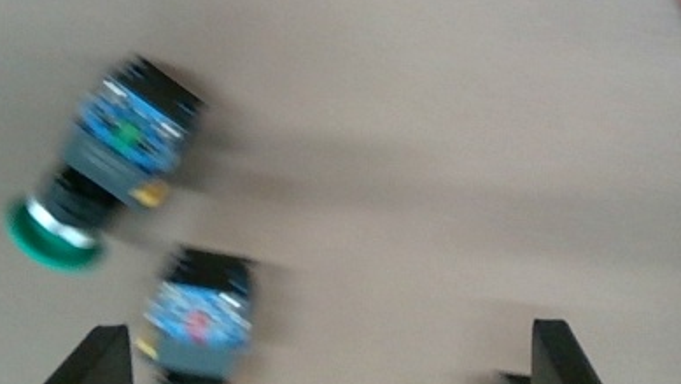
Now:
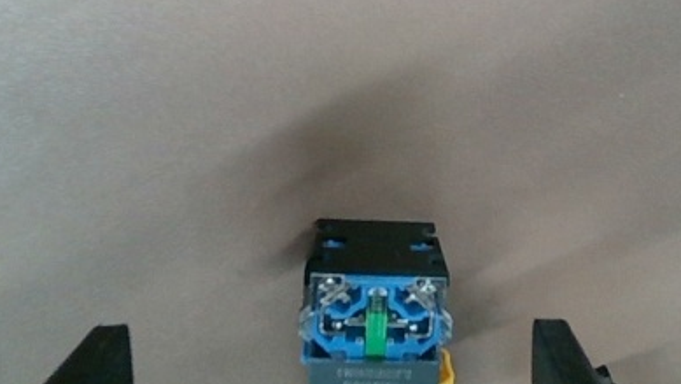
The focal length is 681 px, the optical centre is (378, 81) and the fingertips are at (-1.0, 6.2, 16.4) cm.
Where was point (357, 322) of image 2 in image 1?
[118, 123]
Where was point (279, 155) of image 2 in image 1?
[141, 3]
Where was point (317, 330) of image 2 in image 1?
[89, 111]
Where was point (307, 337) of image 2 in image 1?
[81, 112]
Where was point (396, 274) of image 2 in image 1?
[160, 112]
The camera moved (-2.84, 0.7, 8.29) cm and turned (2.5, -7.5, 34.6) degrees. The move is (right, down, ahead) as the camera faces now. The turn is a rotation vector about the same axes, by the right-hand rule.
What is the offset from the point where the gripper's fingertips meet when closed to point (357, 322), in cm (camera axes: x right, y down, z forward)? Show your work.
In image 1: (118, 123)
Lens distortion: small
Without the rotation = (118, 123) rotated by (-2.5, 7.5, -34.6) degrees = (285, 260)
Disparity in x = 285 - 357 = -72 px
Pixels from centre = 285 - 378 = -93 px
Depth = (focal length * move right - pixels from centre * move ahead) / disparity = (681 * (-2.84) - (-93) * 8.29) / (-72) = (-1934.04 - (-770.97)) / (-72) = -1163.07 / (-72) = 16.2 cm
Right of the camera = (x - centre x) * depth / focal length = (357 - 378) * 16.2 / 681 = -0.5 cm
Down from the camera = (y - centre y) * depth / focal length = (322 - 81) * 16.2 / 681 = 5.7 cm
From the fingertips = (right, down, depth) - fingertips = (-0.5, 5.7, 16.2) - (-1.0, 6.2, 16.4) = (0.5, -0.5, -0.2) cm
Would closing now pinch that exact spot? yes
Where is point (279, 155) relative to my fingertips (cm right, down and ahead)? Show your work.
In image 1: (141, 3)
Lens distortion: small
Without the rotation = (141, 3) rotated by (-2.5, 7.5, -34.6) degrees = (238, 151)
Disparity in x = 238 - 279 = -41 px
Pixels from centre = 238 - 378 = -140 px
Depth = (focal length * move right - pixels from centre * move ahead) / disparity = (681 * (-2.84) - (-140) * 8.29) / (-41) = (-1934.04 - (-1160.6)) / (-41) = -773.44 / (-41) = 18.9 cm
Right of the camera = (x - centre x) * depth / focal length = (279 - 378) * 18.9 / 681 = -2.7 cm
Down from the camera = (y - centre y) * depth / focal length = (155 - 81) * 18.9 / 681 = 2.1 cm
From the fingertips = (right, down, depth) - fingertips = (-2.7, 2.1, 18.9) - (-1.0, 6.2, 16.4) = (-1.7, -4.1, 2.5) cm
Would closing now pinch that exact spot? no
